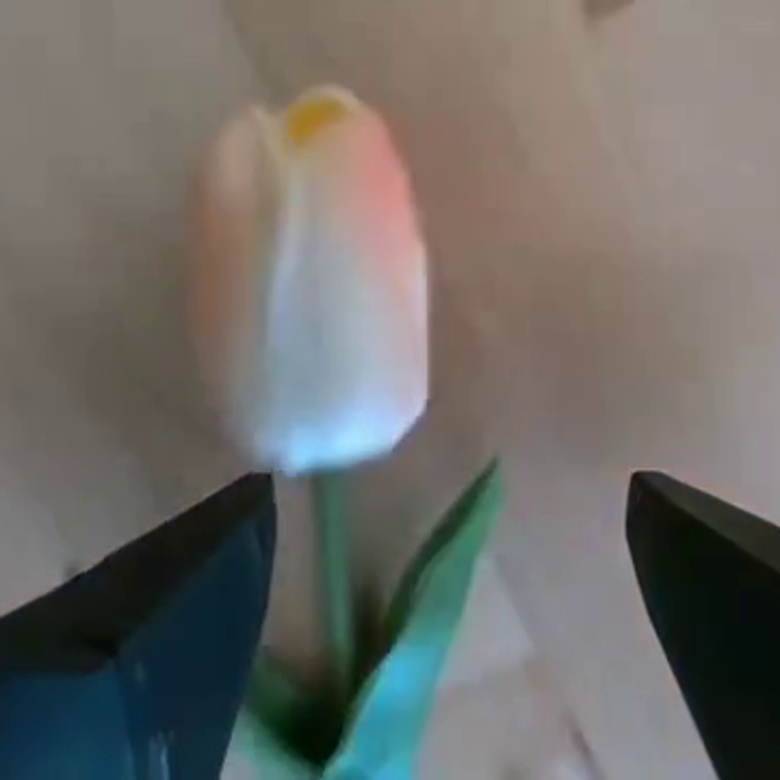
Between the green stem located at [328, 486] and the leaf located at [423, 586], the distance is 25 millimeters.
For the leaf located at [423, 586] versus the cream tulip located at [308, 293], closer to the camera is the cream tulip.
The width of the cream tulip located at [308, 293] is 36 millimeters.
Judging from the image, the cream tulip located at [308, 293] is about 56 millimeters long.
